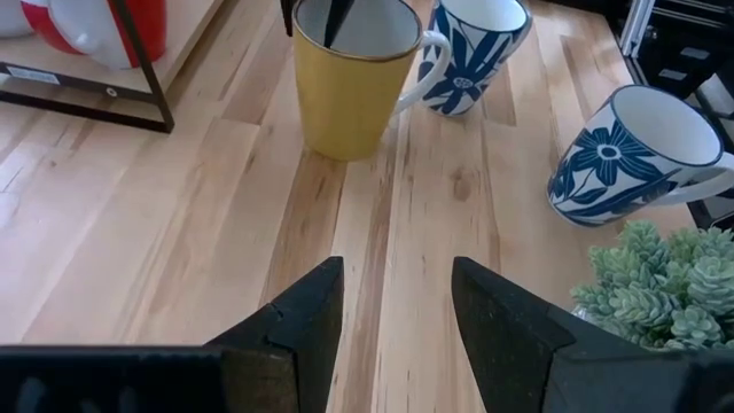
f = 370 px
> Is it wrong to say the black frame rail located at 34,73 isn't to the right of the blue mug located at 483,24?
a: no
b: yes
a
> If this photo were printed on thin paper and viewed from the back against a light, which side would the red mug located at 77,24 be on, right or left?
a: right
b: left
a
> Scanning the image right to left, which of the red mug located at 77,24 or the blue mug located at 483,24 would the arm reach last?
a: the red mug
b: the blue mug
a
